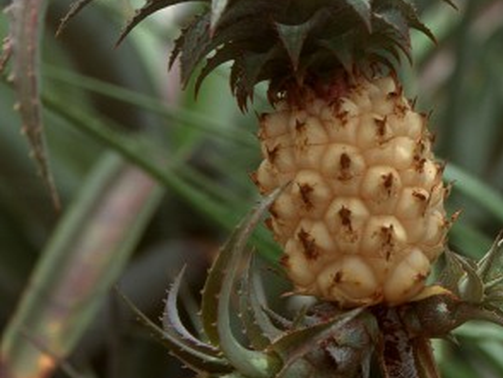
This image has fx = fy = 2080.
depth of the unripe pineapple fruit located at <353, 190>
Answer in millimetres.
Looks like 913 millimeters.

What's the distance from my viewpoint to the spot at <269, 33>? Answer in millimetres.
I'd estimate 953 millimeters.

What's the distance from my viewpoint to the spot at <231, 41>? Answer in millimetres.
957 millimeters or so.

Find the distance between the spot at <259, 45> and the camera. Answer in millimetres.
It's about 958 millimeters away.

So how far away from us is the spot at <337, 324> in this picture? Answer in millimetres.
About 895 millimeters.

